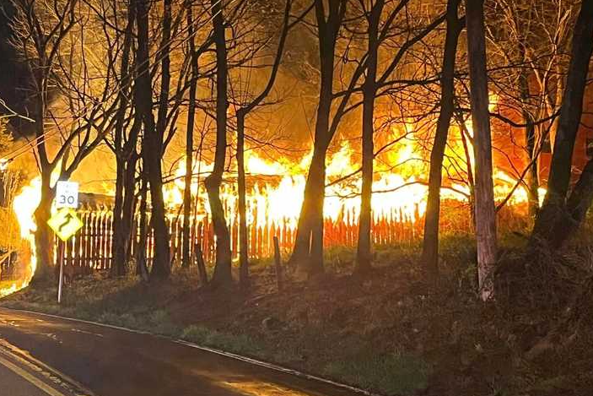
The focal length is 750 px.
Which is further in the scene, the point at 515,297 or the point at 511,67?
the point at 511,67

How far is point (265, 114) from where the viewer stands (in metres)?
27.5

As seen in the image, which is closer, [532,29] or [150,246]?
[532,29]

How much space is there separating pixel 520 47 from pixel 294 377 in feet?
36.8

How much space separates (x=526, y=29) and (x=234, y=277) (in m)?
9.56

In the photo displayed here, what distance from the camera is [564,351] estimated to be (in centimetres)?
879

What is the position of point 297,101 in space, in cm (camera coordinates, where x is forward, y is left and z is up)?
(2633, -3, 339)

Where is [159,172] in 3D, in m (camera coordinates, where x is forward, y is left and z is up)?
(22.08, 4.04, 0.75)

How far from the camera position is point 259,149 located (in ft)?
88.4

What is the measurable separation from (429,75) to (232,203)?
11.8m

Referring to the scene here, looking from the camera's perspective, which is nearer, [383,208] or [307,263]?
[307,263]

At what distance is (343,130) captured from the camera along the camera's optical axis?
24.9 meters

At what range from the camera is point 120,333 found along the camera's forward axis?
609 inches

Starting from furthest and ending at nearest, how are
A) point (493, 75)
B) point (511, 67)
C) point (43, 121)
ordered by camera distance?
point (43, 121) > point (493, 75) > point (511, 67)

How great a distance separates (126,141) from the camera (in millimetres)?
27005

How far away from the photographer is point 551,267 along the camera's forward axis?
10.1 metres

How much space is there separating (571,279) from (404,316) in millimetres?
3219

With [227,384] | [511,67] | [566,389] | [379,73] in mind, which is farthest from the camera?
[379,73]

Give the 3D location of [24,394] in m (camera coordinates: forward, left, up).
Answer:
(8.61, 3.14, -2.27)

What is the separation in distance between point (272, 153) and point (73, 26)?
843 cm

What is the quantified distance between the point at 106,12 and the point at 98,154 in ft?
49.9

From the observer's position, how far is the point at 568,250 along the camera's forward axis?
10199 millimetres

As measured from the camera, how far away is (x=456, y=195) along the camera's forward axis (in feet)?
76.0
